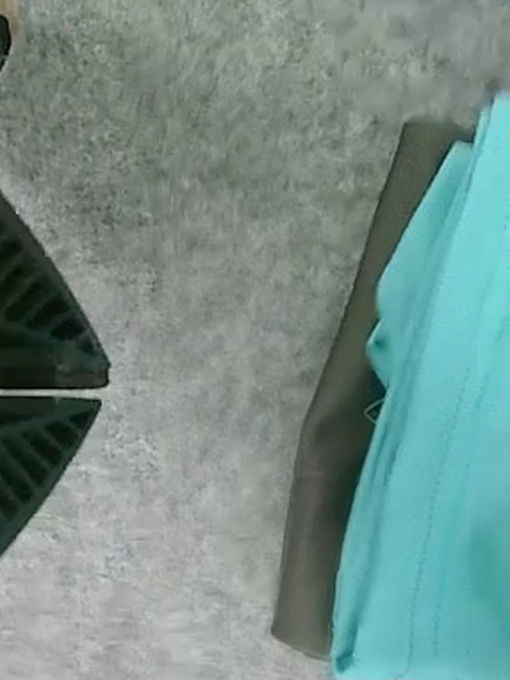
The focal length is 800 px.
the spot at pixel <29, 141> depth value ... 265 millimeters
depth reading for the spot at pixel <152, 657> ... 274 millimeters
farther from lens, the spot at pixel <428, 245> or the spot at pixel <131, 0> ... The spot at pixel <131, 0>
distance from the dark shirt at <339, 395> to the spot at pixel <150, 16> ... 127 millimeters
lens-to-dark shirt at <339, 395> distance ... 228 millimeters
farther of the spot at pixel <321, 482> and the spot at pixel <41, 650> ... The spot at pixel <41, 650>
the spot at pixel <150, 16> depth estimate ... 255 millimeters
